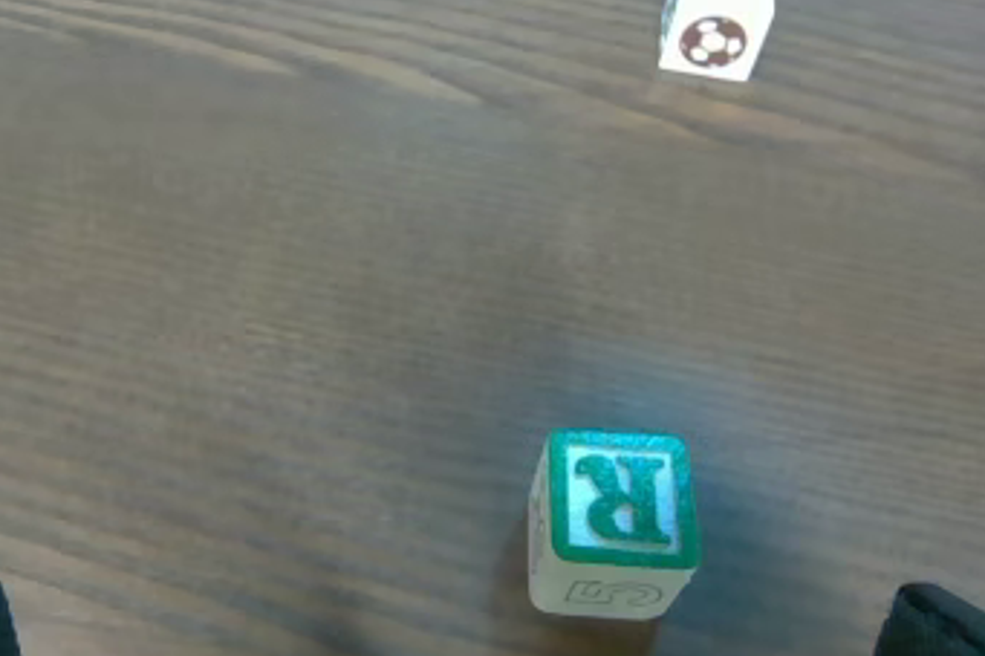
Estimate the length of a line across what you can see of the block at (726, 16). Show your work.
True span ~ 3.4 cm
Edge pixels: (664, 6), (769, 24)
Apparent span = sqrt((769 - 664)**2 + (24 - 6)**2) = 107 px
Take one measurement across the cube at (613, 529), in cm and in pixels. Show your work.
True span ~ 3.9 cm
Edge pixels: (613, 434), (613, 616)
Apparent span = 616 - 434 = 182 px
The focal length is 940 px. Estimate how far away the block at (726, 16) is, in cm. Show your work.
Distance from the camera = focal length * true span / apparent span = 940 * 3.4 / 107 = 29.9 cm
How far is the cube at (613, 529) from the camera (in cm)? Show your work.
Distance from the camera = focal length * true span / apparent span = 940 * 3.9 / 182 = 20.1 cm
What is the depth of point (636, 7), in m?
0.342
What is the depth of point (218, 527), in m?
0.216
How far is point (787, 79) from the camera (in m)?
0.321
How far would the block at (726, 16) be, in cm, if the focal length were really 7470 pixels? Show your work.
Distance from the camera = focal length * true span / apparent span = 7470 * 3.4 / 107 = 237.4 cm
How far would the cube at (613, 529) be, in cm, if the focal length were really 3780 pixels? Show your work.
Distance from the camera = focal length * true span / apparent span = 3780 * 3.9 / 182 = 81.0 cm
